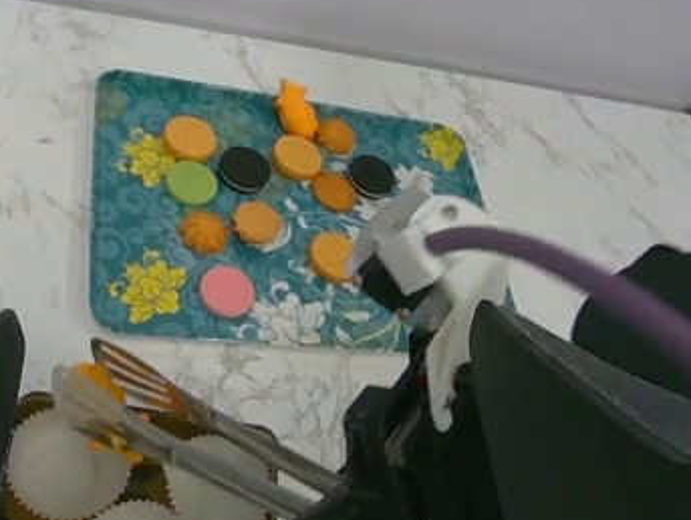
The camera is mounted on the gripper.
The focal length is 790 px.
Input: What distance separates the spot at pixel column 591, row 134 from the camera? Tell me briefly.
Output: About 95.5 cm from the camera.
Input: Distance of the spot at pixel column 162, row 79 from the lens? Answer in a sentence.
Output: I'd estimate 70.9 cm.
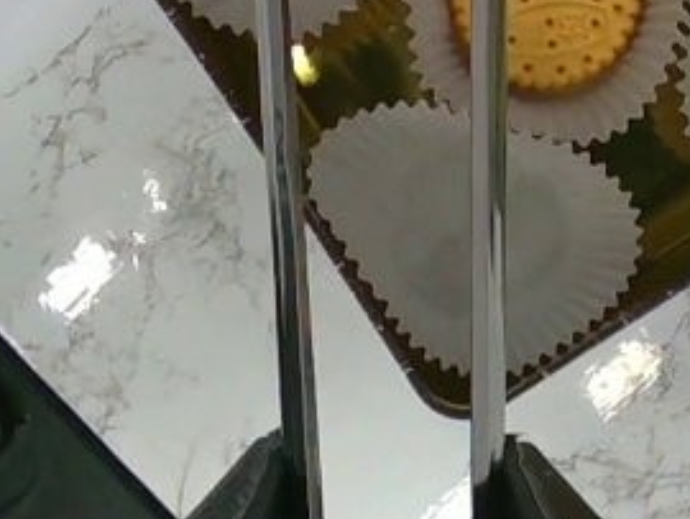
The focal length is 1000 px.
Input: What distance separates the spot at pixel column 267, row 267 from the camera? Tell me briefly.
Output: About 29.5 cm from the camera.
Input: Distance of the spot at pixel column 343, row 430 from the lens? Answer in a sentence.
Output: I'd estimate 29.7 cm.
